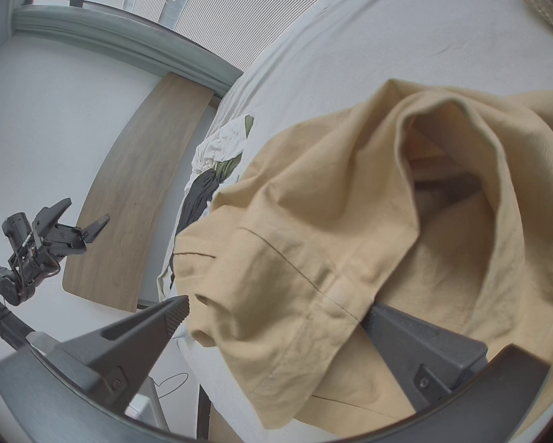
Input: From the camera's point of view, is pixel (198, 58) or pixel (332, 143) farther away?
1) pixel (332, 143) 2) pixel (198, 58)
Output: 2
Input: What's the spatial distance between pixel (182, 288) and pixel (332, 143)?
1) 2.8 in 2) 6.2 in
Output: 2
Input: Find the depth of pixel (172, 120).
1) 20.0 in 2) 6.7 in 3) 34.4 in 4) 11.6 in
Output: 3
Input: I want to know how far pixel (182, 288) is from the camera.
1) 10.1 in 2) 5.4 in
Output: 2
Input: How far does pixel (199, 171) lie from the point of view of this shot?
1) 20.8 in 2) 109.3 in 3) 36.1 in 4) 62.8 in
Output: 1
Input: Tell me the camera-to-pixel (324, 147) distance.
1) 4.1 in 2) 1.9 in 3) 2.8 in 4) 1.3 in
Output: 3
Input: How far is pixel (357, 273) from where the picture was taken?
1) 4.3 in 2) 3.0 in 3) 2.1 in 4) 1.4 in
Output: 2
